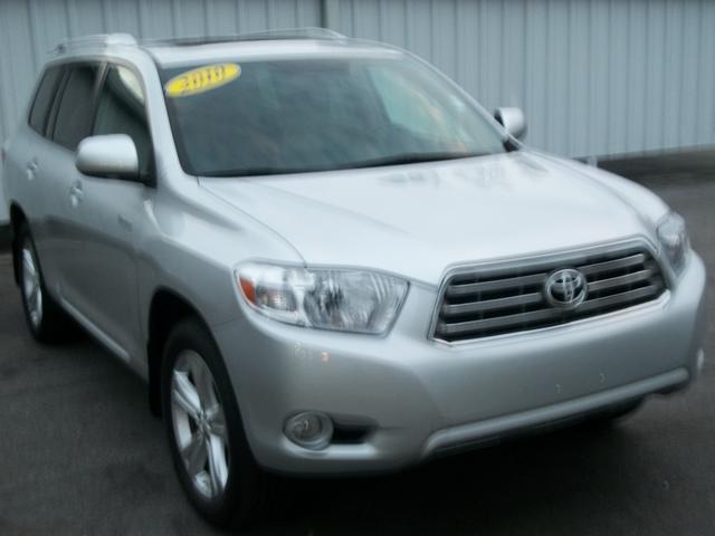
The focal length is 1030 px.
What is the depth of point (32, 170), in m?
5.426
